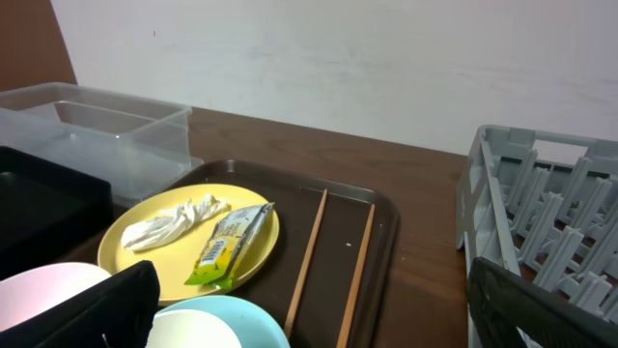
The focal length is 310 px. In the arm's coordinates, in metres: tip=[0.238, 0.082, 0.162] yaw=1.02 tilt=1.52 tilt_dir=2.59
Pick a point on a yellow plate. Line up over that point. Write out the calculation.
Yellow plate: pixel (175, 256)
Where the gripper would land: below the image
Offset right in the image ≈ -0.139 m
Offset up in the image ≈ 0.182 m
Image right, in the arm's axes = (cos(yaw), sin(yaw)) = (cos(1.02), sin(1.02)) = (0.523, 0.852)
Image up, in the arm's axes = (-sin(yaw), cos(yaw)) = (-0.852, 0.523)
Move = offset right × image right + offset up × image up = -0.139 × (0.523, 0.852) + 0.182 × (-0.852, 0.523) = (-0.228, -0.023) m
Goal = tip + move = (0.238, 0.082) + (-0.228, -0.023) = (0.010, 0.059) m
Length of the move = √((-0.228)² + (-0.023)²) = 0.229 m
Already lined up (within 0.02 m)? 0.229 ≥ 0.02, so no
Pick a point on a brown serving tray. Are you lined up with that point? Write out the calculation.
Brown serving tray: pixel (288, 188)
Where the gripper would land: below the image
Offset right in the image ≈ -0.028 m
Offset up in the image ≈ 0.321 m
Image right, in the arm's axes = (cos(yaw), sin(yaw)) = (cos(1.02), sin(1.02)) = (0.523, 0.852)
Image up, in the arm's axes = (-sin(yaw), cos(yaw)) = (-0.852, 0.523)
Move = offset right × image right + offset up × image up = -0.028 × (0.523, 0.852) + 0.321 × (-0.852, 0.523) = (-0.288, 0.144) m
Goal = tip + move = (0.238, 0.082) + (-0.288, 0.144) = (-0.050, 0.226) m
Length of the move = √((-0.288)² + 0.144²) = 0.322 m
Lined up (within 0.02 m)? 0.322 ≥ 0.02, so no
